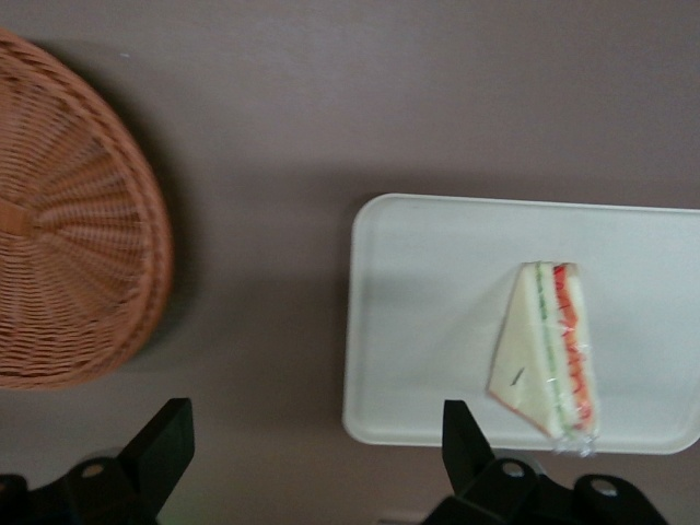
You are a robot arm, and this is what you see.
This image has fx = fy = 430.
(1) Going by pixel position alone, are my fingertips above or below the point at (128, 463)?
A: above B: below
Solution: A
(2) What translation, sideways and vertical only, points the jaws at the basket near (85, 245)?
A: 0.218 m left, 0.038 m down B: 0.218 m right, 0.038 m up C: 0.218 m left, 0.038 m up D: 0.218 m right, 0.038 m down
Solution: C
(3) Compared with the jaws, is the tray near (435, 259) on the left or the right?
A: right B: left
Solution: A
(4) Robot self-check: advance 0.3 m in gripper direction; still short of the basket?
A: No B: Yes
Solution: A
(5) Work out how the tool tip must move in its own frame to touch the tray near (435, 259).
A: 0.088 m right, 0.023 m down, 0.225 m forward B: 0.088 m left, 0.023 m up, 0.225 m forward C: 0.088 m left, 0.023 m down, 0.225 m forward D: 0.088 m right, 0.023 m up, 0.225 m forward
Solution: D
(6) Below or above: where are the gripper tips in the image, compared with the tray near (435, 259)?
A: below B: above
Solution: A
